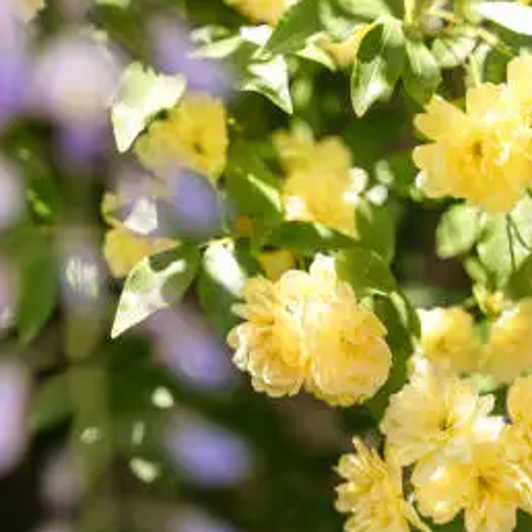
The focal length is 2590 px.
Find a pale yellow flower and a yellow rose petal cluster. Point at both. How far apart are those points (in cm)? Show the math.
Pale yellow flower: at (310, 337), depth ≈ 65.2 cm
Yellow rose petal cluster: at (481, 452), depth ≈ 64.5 cm
Difference across the image ≈ 5.1 cm
Depth difference = 65.2 − 64.5 = 0.7 cm
Straight-line distance = √(difference across the image² + depth difference²) = √(5.1² + 0.7²) = 5.1 cm
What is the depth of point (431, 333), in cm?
69.6
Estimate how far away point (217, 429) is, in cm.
82.7
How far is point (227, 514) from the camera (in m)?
0.896
